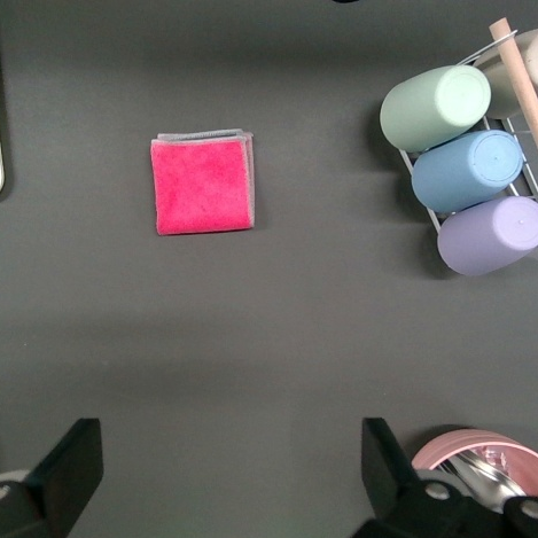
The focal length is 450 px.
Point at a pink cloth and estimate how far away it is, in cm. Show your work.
Pixel: (204, 172)
Edge pixels: (201, 133), (206, 232)
Span in the image = √((206 − 201)² + (232 − 133)²) = 99 px
Actual span ≈ 11.9 cm
Depth = focal length × actual span ÷ span in the image = 450 × 11.9 ÷ 99 = 54.1 cm
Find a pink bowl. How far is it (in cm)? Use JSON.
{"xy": [530, 469], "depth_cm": 55.9}
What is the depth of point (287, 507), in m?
0.631
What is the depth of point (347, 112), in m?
0.539
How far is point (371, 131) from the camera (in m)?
0.542
